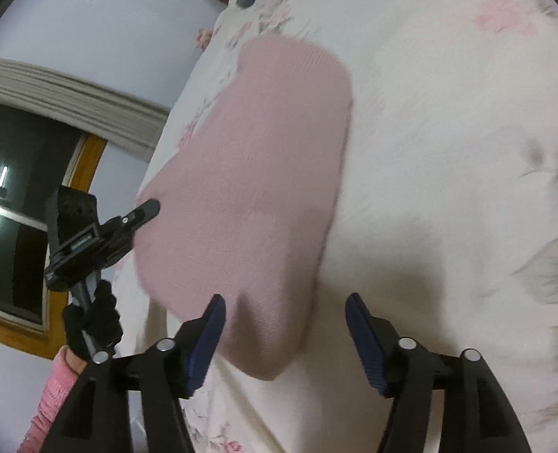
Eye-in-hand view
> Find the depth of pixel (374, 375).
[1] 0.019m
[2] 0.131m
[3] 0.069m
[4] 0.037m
[3]
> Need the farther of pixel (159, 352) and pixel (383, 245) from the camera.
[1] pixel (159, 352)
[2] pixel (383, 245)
[2]
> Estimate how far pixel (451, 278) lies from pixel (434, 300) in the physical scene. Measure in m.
0.015m
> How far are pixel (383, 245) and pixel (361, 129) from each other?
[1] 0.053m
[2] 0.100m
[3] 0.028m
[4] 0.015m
[2]
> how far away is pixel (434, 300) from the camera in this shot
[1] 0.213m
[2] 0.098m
[2]
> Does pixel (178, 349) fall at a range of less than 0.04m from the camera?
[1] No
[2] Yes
[1]
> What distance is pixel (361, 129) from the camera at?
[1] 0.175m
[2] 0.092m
[1]
